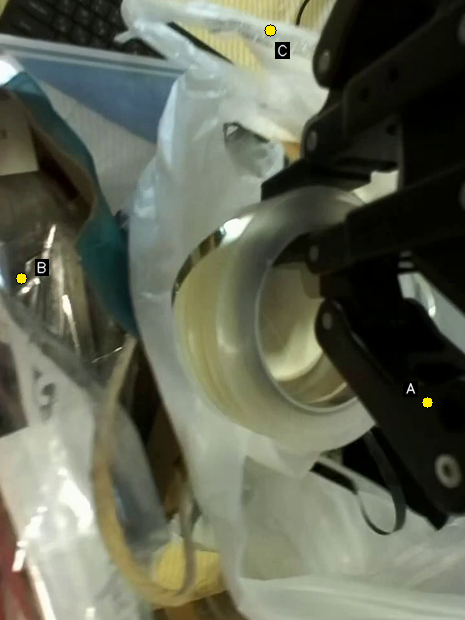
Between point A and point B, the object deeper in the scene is point B.
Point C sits 0.296 metres from the camera.
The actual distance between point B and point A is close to 0.237 metres.
